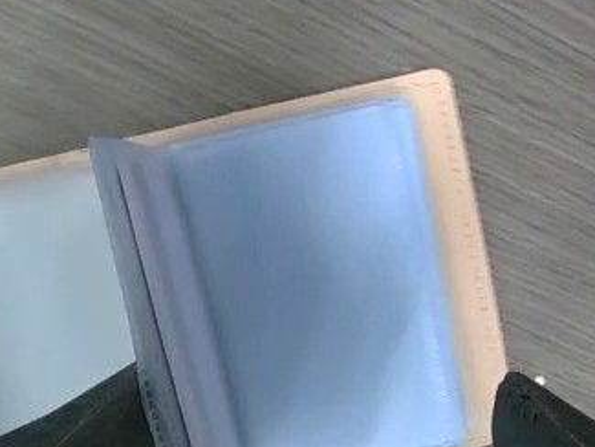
Question: If you measured straight from point (579, 356) to point (205, 317) with a ruler, what would you get? A rough figure will do.
Answer: 0.11m.

Question: Guess how far point (63, 433) is from the lens. A rough figure will do.
Answer: 0.10m.

Question: In terms of depth, which comes first from the camera: point (504, 367) or point (205, 317)?
Answer: Point (205, 317).

